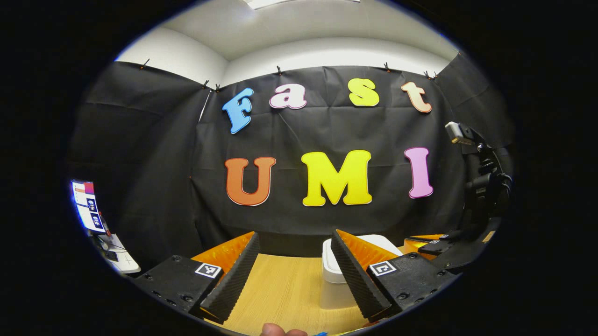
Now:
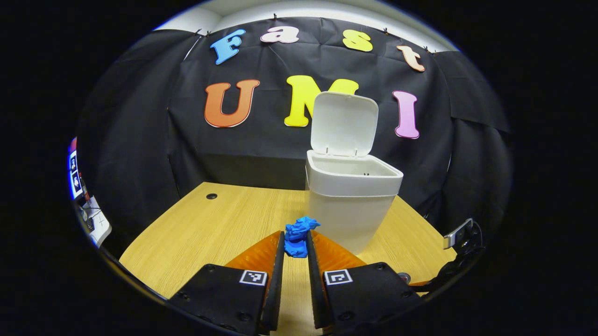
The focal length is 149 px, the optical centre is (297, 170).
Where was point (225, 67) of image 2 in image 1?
[240, 139]
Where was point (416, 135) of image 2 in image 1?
[430, 192]
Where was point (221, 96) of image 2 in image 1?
[241, 174]
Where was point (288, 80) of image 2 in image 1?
[303, 159]
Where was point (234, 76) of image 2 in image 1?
[250, 151]
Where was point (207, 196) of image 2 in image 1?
hidden
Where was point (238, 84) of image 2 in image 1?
[255, 161]
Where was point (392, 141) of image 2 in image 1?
[407, 203]
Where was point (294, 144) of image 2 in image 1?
[313, 222]
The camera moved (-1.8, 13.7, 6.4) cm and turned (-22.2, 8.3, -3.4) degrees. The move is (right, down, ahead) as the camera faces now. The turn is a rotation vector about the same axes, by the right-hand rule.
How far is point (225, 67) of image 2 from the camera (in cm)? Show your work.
Same point in image 1: (240, 139)
Lens distortion: too large to triangulate
Estimated depth ≈ 53.8 cm
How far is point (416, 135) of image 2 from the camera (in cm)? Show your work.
Same point in image 1: (430, 192)
Lens distortion: too large to triangulate
Estimated depth ≈ 57.9 cm
